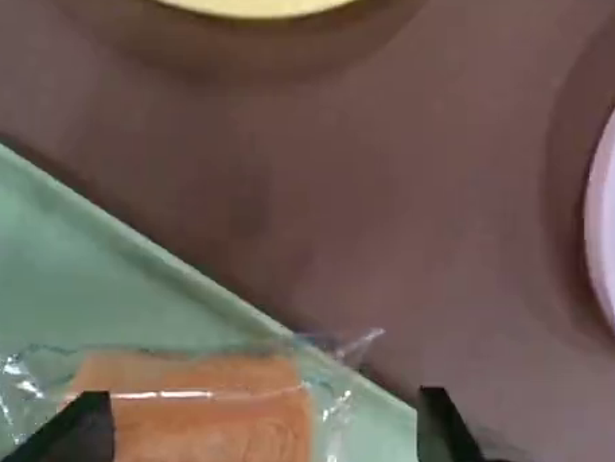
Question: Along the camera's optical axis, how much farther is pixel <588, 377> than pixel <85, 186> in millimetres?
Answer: 62 mm

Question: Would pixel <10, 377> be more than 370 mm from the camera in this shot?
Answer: no

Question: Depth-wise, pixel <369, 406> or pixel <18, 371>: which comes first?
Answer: pixel <18, 371>

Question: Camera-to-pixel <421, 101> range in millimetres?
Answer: 205 mm

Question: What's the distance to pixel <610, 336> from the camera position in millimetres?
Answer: 240 mm

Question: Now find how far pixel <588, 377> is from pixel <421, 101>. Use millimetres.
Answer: 147 mm

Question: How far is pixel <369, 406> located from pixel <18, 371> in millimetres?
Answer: 130 mm

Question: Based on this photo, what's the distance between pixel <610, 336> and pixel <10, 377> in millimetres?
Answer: 247 mm

